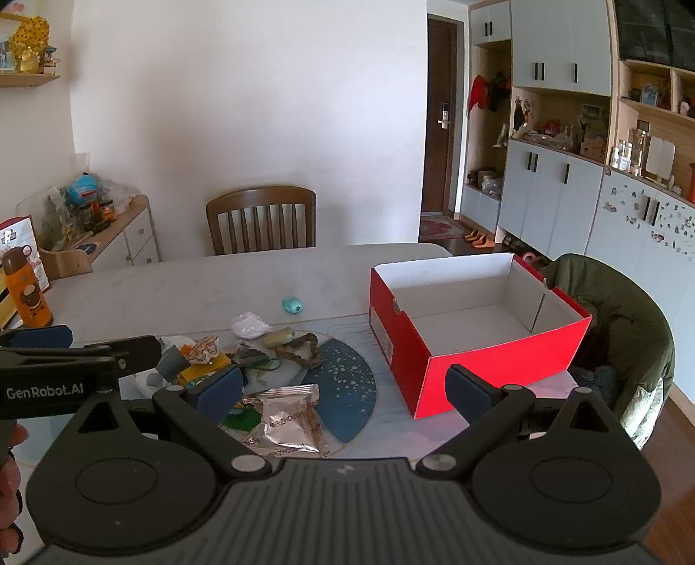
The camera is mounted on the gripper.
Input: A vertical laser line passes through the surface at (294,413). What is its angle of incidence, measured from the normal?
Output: 30°
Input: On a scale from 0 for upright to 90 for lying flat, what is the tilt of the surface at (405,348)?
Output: 1°
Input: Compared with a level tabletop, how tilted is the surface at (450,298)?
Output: 85°
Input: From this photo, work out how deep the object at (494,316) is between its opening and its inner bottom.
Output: 4.2 inches
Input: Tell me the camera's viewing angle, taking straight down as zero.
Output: 59°
